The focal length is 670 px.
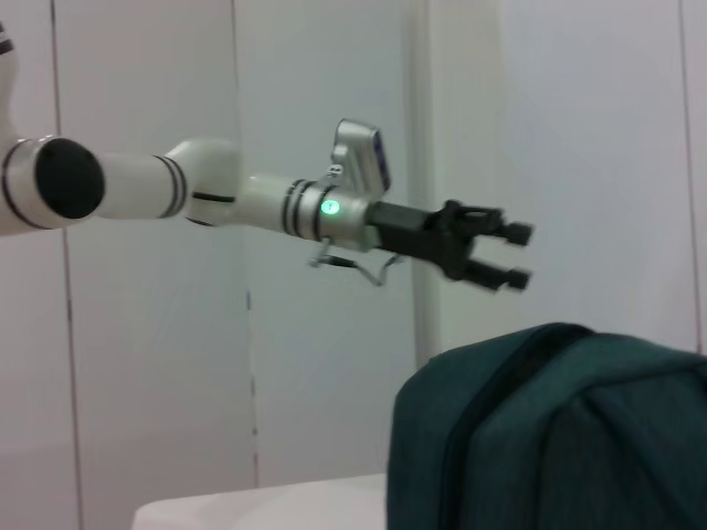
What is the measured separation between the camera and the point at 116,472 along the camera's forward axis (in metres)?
1.505

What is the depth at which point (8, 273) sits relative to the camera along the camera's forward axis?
1.473 metres

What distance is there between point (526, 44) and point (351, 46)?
0.529 metres

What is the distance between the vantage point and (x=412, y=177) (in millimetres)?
1427

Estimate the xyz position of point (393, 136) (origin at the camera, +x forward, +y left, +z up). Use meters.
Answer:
(1.416, -0.070, 0.278)

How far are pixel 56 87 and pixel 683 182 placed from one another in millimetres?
1264

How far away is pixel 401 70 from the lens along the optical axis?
140.7cm

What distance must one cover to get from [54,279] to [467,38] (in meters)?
1.002

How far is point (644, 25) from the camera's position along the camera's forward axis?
0.727m

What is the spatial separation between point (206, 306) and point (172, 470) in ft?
1.240

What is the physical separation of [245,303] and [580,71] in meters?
0.874

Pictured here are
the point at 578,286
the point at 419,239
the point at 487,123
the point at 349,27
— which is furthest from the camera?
the point at 349,27

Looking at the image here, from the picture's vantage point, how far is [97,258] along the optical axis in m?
1.467

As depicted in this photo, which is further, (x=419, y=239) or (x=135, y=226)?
(x=135, y=226)

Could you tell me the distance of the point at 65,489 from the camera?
59.43 inches

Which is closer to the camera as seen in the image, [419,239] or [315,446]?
[419,239]

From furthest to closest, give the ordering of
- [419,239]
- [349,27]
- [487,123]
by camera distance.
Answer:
1. [349,27]
2. [487,123]
3. [419,239]

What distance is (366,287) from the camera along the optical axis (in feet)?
4.735

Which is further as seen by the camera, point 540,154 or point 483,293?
point 483,293

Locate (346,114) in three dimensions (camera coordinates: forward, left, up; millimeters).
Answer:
(1419, 31, 325)

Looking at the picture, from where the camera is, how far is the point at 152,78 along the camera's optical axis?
1.436 m

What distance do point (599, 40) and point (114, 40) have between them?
41.07 inches

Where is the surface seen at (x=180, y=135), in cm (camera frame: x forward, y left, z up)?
(144.3, 38.7, 28.4)
